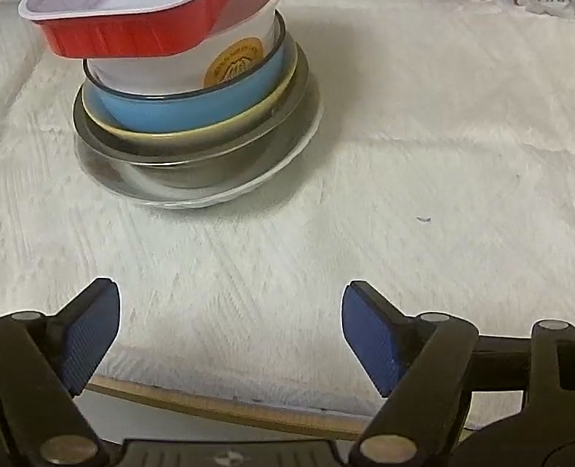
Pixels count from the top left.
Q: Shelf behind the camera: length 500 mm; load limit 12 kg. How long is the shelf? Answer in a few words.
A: 500 mm long
Q: Guess how far the spot seen at <179, 68> is from the lens. Tell me briefly.
A: Somewhere near 29.5 cm.
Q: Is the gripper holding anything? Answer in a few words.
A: No, it's empty.
Q: Which of point <12, 121> or the steel bowl seen at <179, 173> is the shorter distance from the camera? Answer in a sentence.
A: That's the steel bowl seen at <179, 173>.
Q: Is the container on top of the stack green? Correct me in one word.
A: Red
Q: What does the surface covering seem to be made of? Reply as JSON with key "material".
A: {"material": "fabric"}
